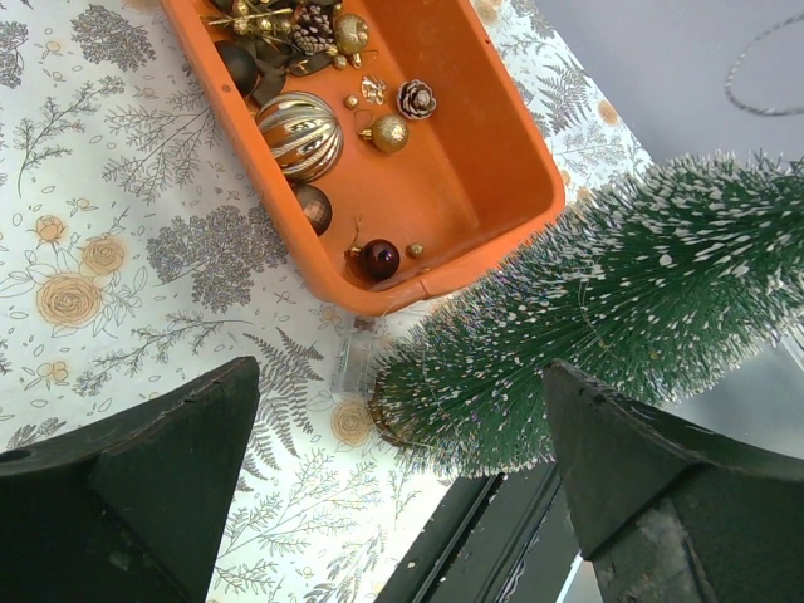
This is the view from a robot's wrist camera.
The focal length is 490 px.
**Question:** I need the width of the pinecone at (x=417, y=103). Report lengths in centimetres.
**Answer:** 4.0 cm

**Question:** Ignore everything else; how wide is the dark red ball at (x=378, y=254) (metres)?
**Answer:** 0.034 m

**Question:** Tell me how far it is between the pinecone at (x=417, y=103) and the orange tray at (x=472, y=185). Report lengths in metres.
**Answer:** 0.103 m

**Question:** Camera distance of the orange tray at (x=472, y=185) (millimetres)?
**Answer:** 536 mm

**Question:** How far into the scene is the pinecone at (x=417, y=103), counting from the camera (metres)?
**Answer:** 0.511 m

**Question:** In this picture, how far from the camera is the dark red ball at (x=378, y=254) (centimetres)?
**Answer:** 44.2 cm

